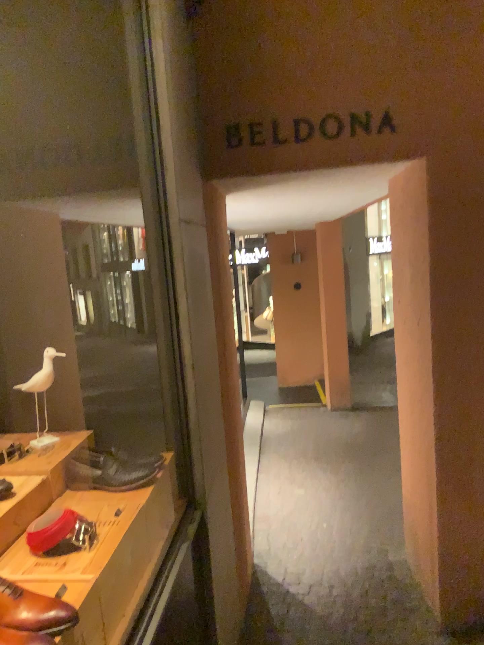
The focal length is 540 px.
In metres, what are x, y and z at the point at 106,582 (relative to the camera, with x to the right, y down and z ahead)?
(-0.32, 0.62, 1.25)

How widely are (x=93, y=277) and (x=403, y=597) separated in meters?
2.22

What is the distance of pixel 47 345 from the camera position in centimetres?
188

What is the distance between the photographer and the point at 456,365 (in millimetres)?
2227

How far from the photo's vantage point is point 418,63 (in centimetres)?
216

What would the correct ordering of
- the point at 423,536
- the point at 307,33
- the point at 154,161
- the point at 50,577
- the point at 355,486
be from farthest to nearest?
the point at 355,486
the point at 423,536
the point at 307,33
the point at 154,161
the point at 50,577

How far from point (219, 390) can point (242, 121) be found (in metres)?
1.13

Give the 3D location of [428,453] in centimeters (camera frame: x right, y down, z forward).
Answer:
(85, 62, 242)

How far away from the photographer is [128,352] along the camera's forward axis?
1.85m

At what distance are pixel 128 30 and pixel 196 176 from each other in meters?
0.60

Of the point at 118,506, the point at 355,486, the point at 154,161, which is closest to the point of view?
the point at 118,506

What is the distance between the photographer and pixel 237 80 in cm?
221

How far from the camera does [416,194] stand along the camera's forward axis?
2.48 metres

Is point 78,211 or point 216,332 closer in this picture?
point 78,211

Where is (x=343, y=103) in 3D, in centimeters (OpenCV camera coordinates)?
(42, -87, 220)

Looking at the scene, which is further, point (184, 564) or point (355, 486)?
point (355, 486)

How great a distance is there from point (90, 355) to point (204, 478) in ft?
2.04

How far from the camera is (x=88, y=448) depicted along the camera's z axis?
5.79 feet

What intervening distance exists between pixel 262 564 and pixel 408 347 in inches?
59.6

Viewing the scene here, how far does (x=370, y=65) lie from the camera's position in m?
2.18

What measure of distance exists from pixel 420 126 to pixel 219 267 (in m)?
1.02

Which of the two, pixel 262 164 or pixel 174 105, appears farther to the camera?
pixel 262 164

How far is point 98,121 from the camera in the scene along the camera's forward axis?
176 cm
